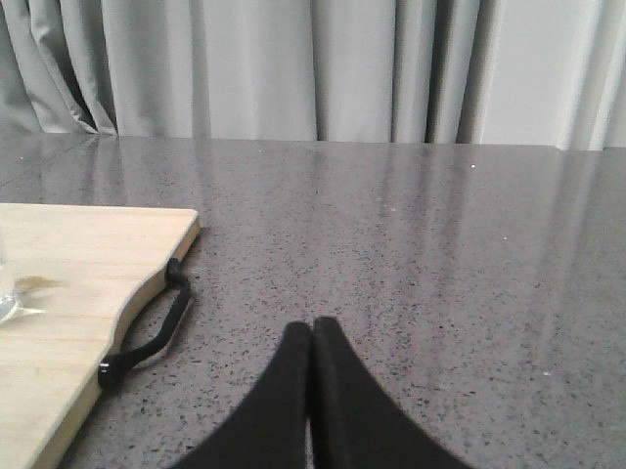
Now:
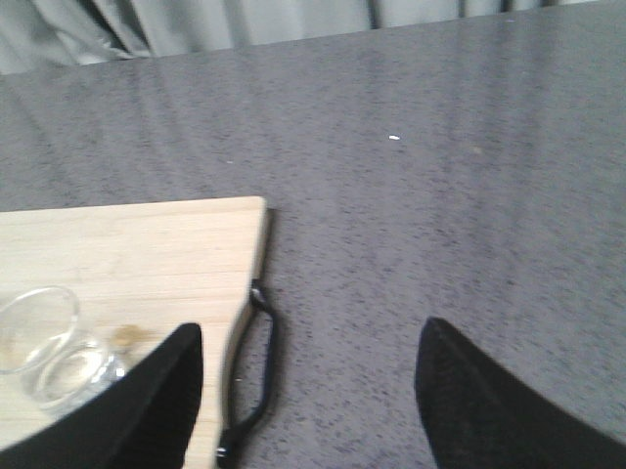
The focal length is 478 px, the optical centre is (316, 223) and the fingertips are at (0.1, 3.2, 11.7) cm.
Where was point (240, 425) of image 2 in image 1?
[129, 353]
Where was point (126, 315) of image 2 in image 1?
[34, 269]
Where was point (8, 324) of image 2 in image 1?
out of view
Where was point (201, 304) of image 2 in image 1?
[116, 267]
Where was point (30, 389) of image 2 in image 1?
out of view
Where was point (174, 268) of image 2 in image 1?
[95, 244]
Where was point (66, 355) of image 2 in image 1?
out of view
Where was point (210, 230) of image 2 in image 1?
[139, 224]
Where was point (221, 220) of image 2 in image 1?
[152, 219]
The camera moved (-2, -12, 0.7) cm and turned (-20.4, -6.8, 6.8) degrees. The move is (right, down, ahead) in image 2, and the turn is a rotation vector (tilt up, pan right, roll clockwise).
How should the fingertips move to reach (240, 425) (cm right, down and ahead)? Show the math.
In image 1: (129, 353)
Lens distortion: small
Without the rotation = (129, 353) rotated by (20.4, 6.8, -6.8) degrees = (203, 195)
Shift in y = 195 - 425 = -230 px
Pixels from centre = 195 - 223 = -28 px
Depth = (focal length * move down - pixels from centre * move ahead) / shift = (478 * (-12) - (-28) * 0.7) / (-230) = (-5736 - (-19.6)) / (-230) = -5716.4 / (-230) = 24.9 cm
Right of the camera = (x - centre x) * depth / focal length = (240 - 316) * 24.9 / 478 = -4.0 cm
Down from the camera = (y - centre y) * depth / focal length = (425 - 223) * 24.9 / 478 = 10.5 cm
Offset = (right, down, depth) - fingertips = (-4.0, 10.5, 24.9) - (0.1, 3.2, 11.7) = (-4.1, 7.3, 13.2) cm
If I closed now, would that point be between the fingertips? no
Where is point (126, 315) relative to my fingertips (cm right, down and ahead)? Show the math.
In image 1: (34, 269)
Lens distortion: small
Without the rotation = (34, 269) rotated by (20.4, 6.8, -6.8) degrees = (99, 128)
Shift in y = 128 - 315 = -187 px
Pixels from centre = 128 - 223 = -95 px
Depth = (focal length * move down - pixels from centre * move ahead) / shift = (478 * (-12) - (-95) * 0.7) / (-187) = (-5736 - (-66.5)) / (-187) = -5669.5 / (-187) = 30.3 cm
Right of the camera: about -11.9 cm
Down from the camera: about 5.7 cm
Offset = (right, down, depth) - fingertips = (-11.9, 5.7, 30.3) - (0.1, 3.2, 11.7) = (-12.0, 2.5, 18.6) cm
If I closed now, would that point be between the fingertips? no
